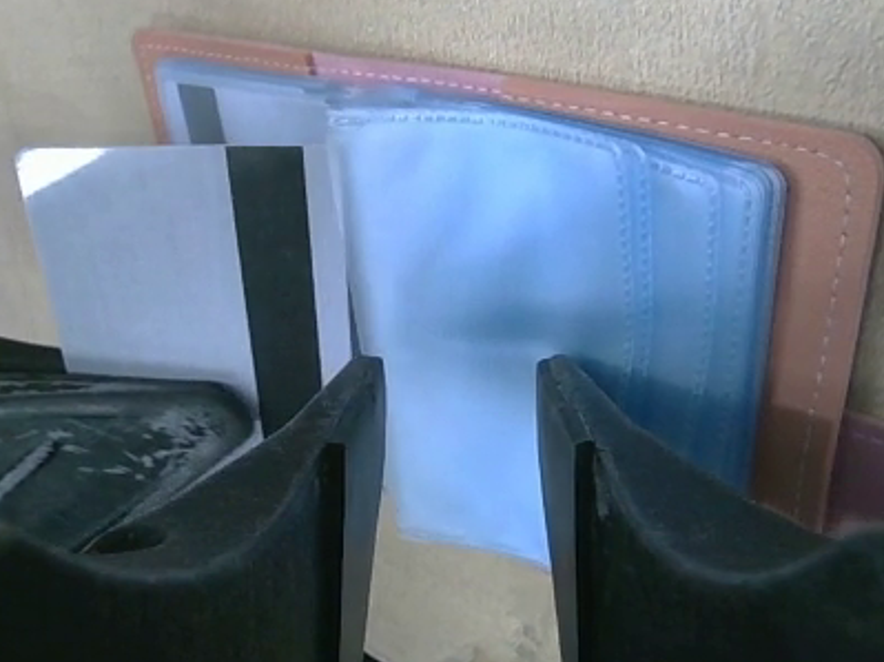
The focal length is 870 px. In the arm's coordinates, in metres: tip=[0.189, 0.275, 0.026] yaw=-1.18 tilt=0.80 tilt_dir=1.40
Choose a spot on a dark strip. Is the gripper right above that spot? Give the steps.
Dark strip: pixel (264, 176)
Spot straight below the gripper: (493, 353)
Offset right in the picture ≈ -0.041 m
Offset up in the picture ≈ 0.028 m
Picture right, in the arm's axes = (cos(yaw), sin(yaw)) = (cos(-1.18), sin(-1.18)) = (0.381, -0.925)
Picture up, in the arm's axes = (-sin(yaw), cos(yaw)) = (0.925, 0.381)
Move = offset right × picture right + offset up × picture up = -0.041 × (0.381, -0.925) + 0.028 × (0.925, 0.381) = (0.010, 0.049) m
Target = tip + move = (0.189, 0.275) + (0.010, 0.049) = (0.199, 0.324) m
Length of the move = √(0.010² + 0.049²) = 0.050 m
Lined up (within 0.02 m)? 0.050 ≥ 0.02, so no
